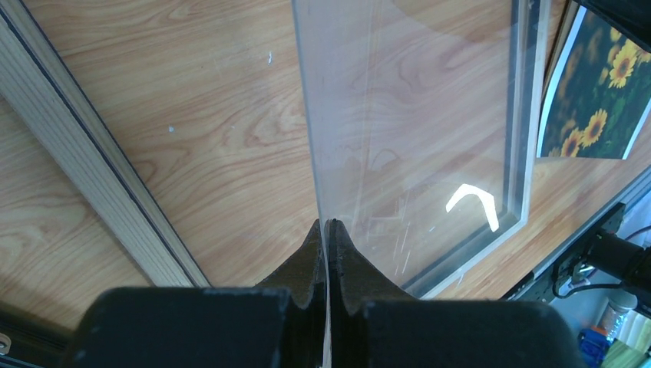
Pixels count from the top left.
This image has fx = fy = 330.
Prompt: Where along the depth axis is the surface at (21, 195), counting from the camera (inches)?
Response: 5.8 in

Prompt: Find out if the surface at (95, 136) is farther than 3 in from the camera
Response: Yes

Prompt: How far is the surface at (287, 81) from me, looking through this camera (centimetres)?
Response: 19.2 cm

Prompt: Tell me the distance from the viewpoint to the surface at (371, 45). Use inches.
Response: 8.3 in

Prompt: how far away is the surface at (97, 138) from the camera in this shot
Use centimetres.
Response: 15.4 cm

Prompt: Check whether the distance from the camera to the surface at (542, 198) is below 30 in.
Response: Yes

